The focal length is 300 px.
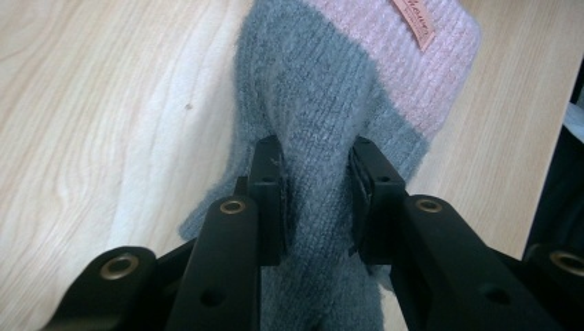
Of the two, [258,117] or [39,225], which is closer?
[258,117]

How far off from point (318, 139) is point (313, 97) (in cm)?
1.4

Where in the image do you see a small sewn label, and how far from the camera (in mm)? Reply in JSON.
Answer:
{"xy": [416, 22], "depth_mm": 118}

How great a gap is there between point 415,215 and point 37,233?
21.1cm

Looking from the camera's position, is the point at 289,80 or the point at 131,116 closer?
the point at 289,80

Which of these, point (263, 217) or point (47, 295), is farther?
point (47, 295)

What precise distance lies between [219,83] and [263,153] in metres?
0.12

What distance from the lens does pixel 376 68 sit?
0.11 m

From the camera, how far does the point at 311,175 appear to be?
0.09m

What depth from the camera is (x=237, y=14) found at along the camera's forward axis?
20.4cm

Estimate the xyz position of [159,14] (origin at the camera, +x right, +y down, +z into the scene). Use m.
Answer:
(-0.089, -0.102, 0.201)

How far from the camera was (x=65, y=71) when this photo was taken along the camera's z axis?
0.19 m

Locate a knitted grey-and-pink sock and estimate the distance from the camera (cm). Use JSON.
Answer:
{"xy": [358, 83], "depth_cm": 9.8}

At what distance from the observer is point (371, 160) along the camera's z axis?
0.292 ft

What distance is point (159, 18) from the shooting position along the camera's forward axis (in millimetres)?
201

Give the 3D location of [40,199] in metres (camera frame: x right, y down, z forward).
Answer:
(-0.152, 0.021, 0.179)

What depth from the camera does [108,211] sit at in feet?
0.59

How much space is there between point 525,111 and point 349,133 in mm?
179

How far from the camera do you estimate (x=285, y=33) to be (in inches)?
3.94
